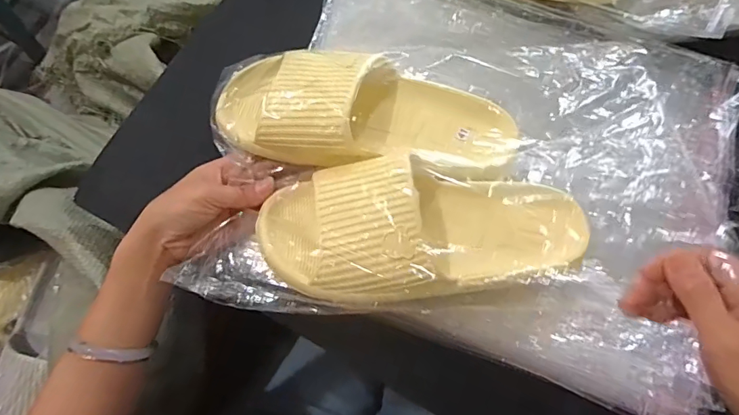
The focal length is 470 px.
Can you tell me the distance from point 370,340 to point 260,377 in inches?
6.14

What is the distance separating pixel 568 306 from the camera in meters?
0.369

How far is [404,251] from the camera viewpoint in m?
0.331

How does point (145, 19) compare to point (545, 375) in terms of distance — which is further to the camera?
point (145, 19)

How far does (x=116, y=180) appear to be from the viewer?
0.462 meters

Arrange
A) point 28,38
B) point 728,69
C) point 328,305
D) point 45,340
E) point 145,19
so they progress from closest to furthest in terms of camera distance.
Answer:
point 328,305
point 728,69
point 45,340
point 145,19
point 28,38

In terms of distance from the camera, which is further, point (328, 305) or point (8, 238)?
point (8, 238)

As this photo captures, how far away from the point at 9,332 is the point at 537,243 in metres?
0.564

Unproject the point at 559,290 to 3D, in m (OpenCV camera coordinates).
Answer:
(0.149, 0.065, 0.368)

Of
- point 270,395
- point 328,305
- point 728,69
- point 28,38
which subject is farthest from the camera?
point 28,38

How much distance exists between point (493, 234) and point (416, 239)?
0.083 m

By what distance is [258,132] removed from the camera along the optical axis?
1.263 feet

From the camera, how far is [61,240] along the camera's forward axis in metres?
0.427

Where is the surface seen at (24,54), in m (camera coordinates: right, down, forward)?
(-1.033, -0.459, 1.381)

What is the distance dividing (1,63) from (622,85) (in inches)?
65.23

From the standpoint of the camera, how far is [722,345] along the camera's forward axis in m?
0.264

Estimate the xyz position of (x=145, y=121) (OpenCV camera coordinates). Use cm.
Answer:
(-22.6, -8.7, 46.7)

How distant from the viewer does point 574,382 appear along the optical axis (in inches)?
14.51

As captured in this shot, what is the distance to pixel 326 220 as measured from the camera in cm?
35.2

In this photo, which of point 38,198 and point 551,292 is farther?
point 38,198

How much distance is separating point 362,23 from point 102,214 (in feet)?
1.042

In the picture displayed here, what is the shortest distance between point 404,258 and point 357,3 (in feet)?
0.838

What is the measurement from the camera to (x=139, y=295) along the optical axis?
0.370 meters
